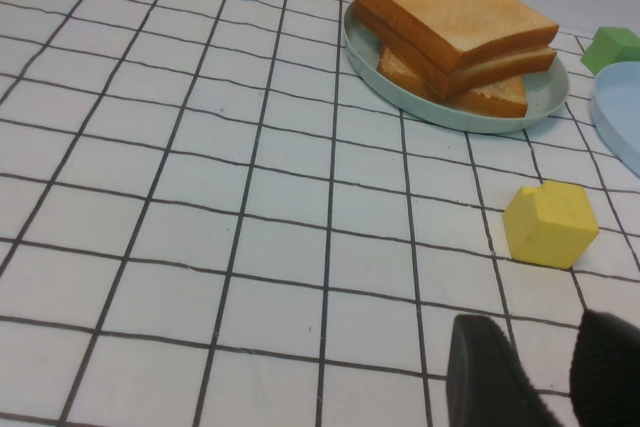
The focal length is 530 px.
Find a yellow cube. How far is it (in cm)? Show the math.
Location: (550, 224)
Edge pixels: (502, 215), (599, 231)
Apparent size = sqrt((599 - 502)^2 + (231 - 215)^2) = 98 px
True size ≈ 5.4 cm
Distance = focal length * true size / apparent size = 530 * 5.4 / 98 = 29.2 cm
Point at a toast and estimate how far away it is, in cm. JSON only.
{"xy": [462, 35], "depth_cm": 35.9}
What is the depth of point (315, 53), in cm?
40.8
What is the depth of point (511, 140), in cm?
38.5
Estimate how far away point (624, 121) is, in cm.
43.7
